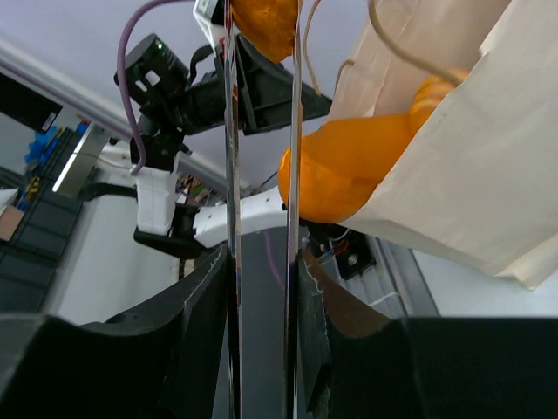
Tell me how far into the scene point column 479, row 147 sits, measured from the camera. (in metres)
~0.243 metres.
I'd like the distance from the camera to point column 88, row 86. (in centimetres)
~71.0 centimetres.
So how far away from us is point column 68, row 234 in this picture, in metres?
~2.414 metres.
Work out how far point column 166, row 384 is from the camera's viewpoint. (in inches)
~2.3 inches.
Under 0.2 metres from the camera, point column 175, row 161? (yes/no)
No.
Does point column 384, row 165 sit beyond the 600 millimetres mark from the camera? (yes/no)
No.
